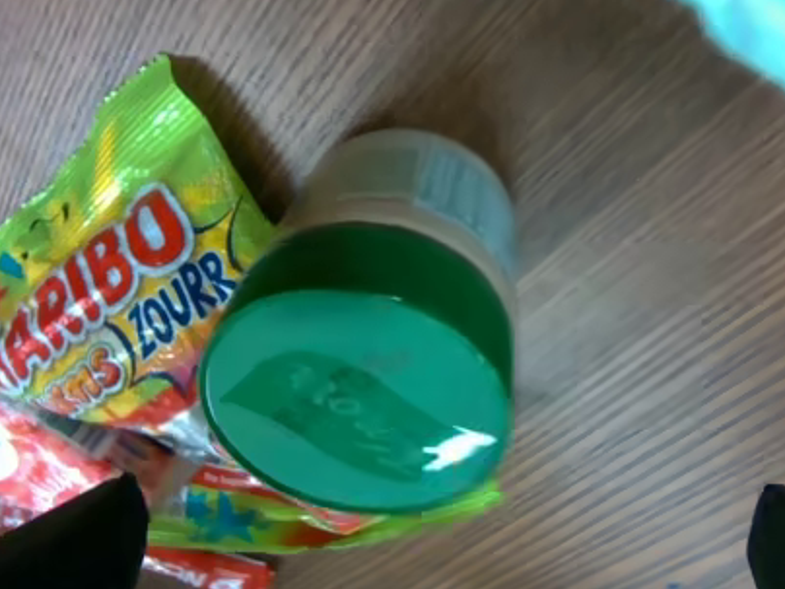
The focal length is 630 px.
How far are the fingers' ends from the green-lidded jar @ (x=360, y=399)? No need to be exact. Say it as you would aloud. thirty-eight millimetres
